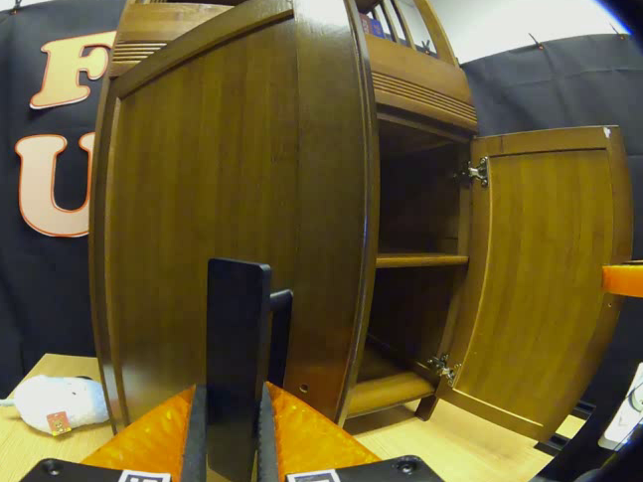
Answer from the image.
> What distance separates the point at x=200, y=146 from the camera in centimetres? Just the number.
20.2
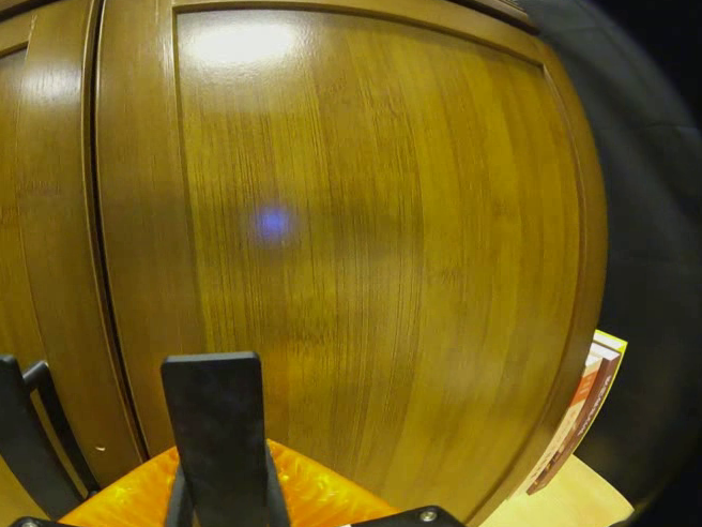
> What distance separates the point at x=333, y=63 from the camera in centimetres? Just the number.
12.9
